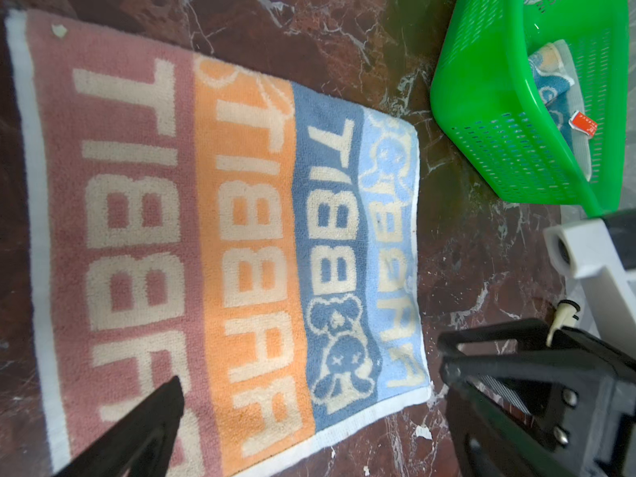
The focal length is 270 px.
To line up with the orange tag, the gripper should sidestep right.
The side of the image the orange tag must move toward to reach the towel near (x=223, y=191) is the left.
the depth move for the orange tag to reach the towel near (x=223, y=191), relative to the camera, is closer
